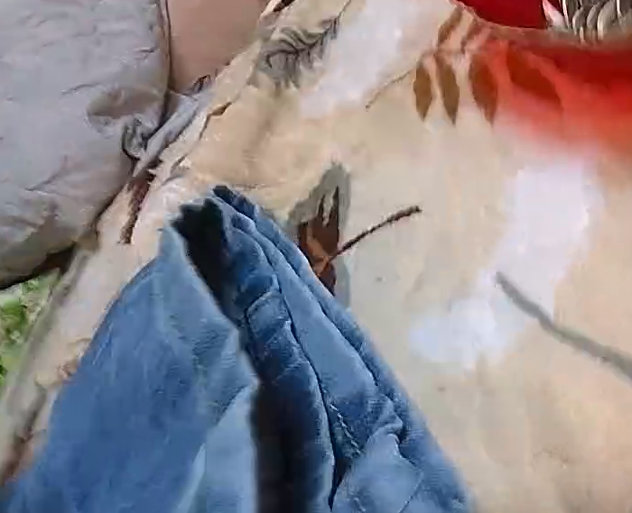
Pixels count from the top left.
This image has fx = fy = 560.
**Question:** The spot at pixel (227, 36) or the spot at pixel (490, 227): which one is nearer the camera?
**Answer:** spot at pixel (490, 227)

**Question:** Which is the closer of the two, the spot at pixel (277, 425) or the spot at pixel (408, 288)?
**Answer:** spot at pixel (277, 425)

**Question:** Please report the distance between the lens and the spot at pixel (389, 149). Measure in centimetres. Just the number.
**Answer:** 22.8

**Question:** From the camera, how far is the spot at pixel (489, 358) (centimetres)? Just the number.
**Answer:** 12.8

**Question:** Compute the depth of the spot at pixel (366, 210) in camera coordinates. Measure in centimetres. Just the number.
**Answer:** 21.5

